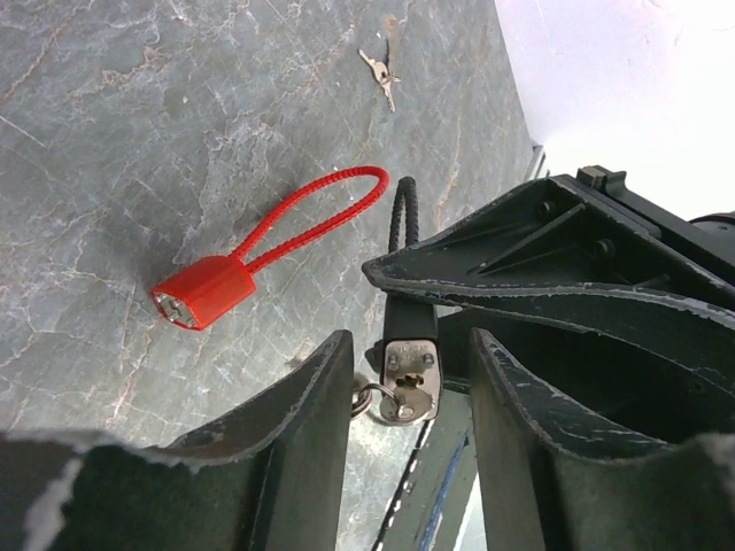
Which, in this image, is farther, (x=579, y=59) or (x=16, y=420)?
(x=579, y=59)

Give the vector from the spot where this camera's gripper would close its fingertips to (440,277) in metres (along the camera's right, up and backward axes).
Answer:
(0.011, 0.018, -0.014)

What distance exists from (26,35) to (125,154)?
1.97 inches

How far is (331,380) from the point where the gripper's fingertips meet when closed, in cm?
4.6

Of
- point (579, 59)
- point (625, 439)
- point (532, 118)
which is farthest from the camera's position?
point (532, 118)

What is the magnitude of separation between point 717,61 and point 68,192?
662 mm

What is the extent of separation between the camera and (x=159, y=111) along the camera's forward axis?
0.231 m

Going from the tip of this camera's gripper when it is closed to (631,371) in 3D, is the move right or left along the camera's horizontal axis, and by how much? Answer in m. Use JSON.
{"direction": "right", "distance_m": 0.082}

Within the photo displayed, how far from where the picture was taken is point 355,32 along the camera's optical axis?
0.350m

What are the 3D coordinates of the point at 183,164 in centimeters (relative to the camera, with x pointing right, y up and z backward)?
(-8.5, 5.2, -24.0)

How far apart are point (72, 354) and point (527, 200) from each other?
0.183 m

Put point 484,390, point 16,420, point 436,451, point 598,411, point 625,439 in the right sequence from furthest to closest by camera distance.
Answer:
point 436,451 > point 16,420 > point 598,411 > point 484,390 > point 625,439

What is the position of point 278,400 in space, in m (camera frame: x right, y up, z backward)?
(-0.016, -0.023, -0.093)

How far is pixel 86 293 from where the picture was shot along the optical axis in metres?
0.205

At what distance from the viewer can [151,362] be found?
0.736 feet

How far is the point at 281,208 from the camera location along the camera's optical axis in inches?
11.15

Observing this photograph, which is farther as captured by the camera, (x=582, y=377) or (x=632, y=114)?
(x=632, y=114)

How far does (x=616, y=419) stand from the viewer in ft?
0.526

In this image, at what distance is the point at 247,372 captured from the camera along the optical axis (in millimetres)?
266

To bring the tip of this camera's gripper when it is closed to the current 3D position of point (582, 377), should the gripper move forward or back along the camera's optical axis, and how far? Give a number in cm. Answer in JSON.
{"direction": "forward", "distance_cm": 2.6}

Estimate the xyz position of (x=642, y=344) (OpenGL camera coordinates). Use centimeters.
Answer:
(8.0, -2.0, -13.7)

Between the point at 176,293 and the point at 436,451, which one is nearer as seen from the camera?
the point at 176,293

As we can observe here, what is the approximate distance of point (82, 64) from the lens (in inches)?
8.09

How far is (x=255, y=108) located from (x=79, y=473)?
26.6 centimetres

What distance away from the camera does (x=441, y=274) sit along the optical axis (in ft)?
0.540

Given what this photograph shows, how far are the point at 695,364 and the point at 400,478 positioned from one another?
0.961 feet

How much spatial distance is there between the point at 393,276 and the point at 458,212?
0.328 m
